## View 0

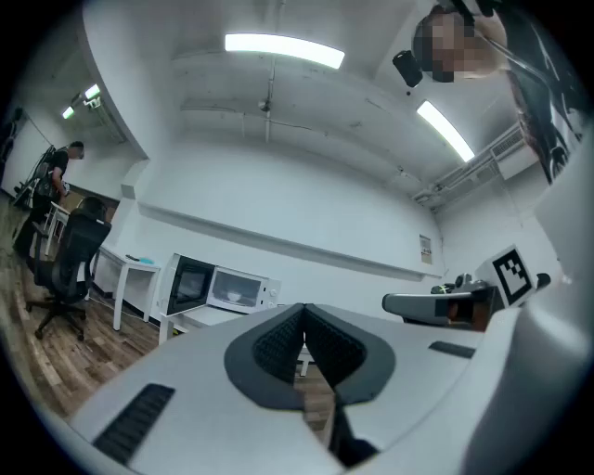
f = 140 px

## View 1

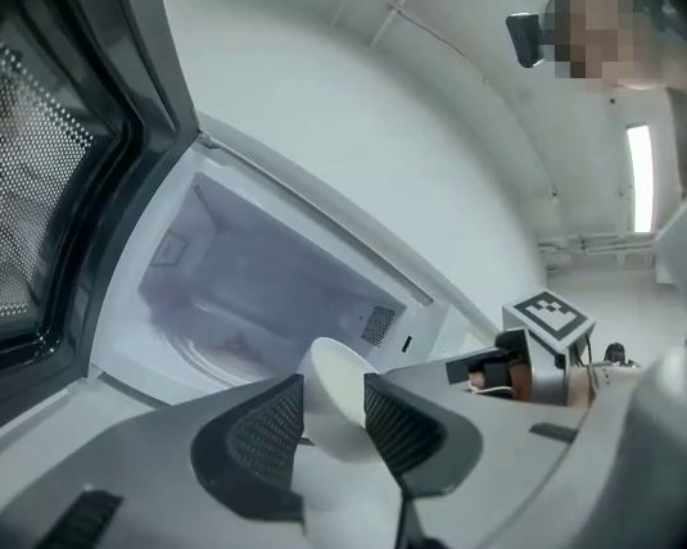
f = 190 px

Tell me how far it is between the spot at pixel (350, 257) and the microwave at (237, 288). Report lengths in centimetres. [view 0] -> Approximately 150 cm
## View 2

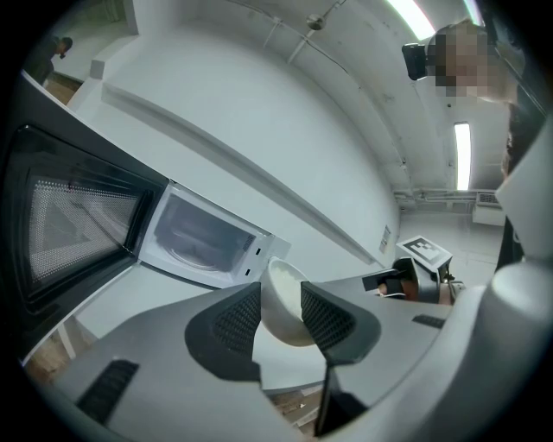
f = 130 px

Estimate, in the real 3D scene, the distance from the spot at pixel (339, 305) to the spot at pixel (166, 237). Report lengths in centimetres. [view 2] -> Approximately 56 cm
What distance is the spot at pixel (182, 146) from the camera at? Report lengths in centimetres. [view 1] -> Approximately 11 cm
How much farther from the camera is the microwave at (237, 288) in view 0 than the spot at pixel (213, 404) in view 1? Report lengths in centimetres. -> 76 cm
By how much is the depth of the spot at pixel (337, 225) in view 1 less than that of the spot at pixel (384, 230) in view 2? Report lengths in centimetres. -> 213 cm
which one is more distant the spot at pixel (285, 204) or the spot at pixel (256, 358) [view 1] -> The spot at pixel (256, 358)
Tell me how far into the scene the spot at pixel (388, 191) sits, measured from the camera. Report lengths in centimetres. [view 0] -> Approximately 238 cm
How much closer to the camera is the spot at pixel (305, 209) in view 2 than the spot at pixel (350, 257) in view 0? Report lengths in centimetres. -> 35 cm
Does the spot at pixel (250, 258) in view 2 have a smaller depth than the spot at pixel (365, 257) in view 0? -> Yes
